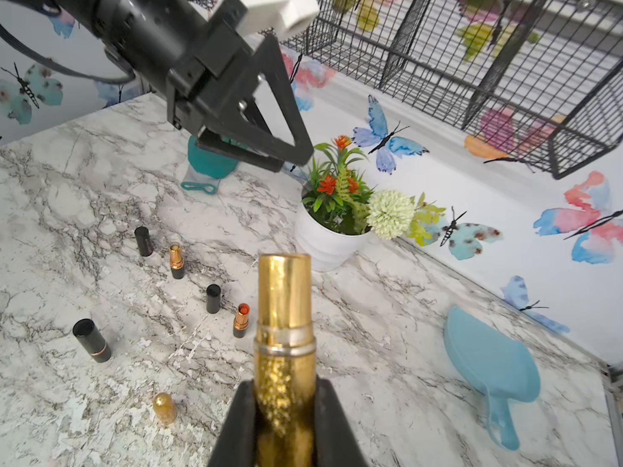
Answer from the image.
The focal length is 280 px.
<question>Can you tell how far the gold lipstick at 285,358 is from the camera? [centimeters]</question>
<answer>about 7.8 cm</answer>
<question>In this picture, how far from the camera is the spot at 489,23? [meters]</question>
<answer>about 0.410 m</answer>
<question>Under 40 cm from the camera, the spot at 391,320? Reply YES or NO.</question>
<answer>NO</answer>
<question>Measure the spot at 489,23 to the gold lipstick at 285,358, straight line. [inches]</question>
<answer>about 19.8 in</answer>
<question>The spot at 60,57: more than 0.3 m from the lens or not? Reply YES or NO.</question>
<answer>YES</answer>
